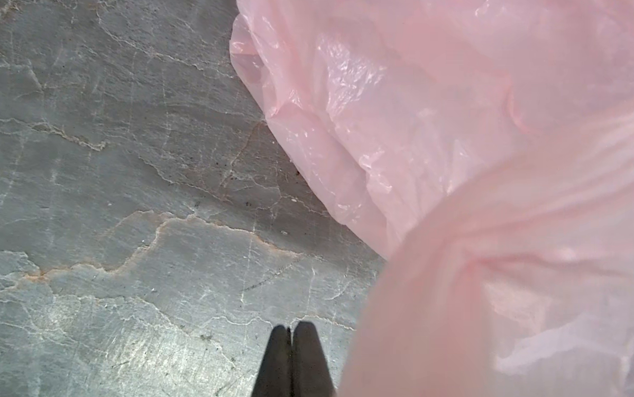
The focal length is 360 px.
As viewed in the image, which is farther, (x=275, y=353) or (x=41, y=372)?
(x=41, y=372)

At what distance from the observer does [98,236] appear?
18.3 cm

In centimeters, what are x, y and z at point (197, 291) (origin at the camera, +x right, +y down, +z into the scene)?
(-6.7, 4.7, 20.0)

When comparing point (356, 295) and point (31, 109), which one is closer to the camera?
point (31, 109)

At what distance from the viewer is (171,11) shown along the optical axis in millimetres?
190

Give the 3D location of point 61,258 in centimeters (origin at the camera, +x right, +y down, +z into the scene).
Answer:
(-13.1, 2.8, 17.8)

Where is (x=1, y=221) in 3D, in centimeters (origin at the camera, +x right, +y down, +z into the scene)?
(-15.7, 1.0, 16.8)

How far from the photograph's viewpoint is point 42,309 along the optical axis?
0.176m

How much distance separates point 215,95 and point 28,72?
96 mm

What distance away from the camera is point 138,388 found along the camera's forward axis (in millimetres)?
192

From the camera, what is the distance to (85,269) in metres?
0.181

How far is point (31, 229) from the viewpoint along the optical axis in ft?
0.568

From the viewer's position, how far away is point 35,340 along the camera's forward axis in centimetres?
17.6

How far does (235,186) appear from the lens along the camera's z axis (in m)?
0.204

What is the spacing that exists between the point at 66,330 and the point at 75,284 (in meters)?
0.021

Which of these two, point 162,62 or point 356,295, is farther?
point 356,295

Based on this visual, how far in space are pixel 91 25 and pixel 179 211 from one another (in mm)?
108

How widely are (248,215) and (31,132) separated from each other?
0.393 feet

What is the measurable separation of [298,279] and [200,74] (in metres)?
0.127

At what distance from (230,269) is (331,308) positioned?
0.215 feet

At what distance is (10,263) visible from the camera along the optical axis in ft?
0.560
